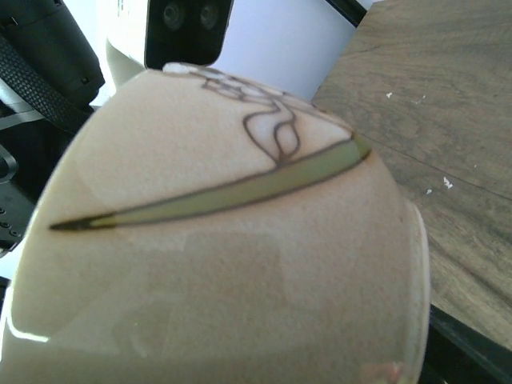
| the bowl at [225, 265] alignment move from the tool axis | Left 0.6cm, up 3.9cm. |
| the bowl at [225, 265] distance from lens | 5.1cm. |
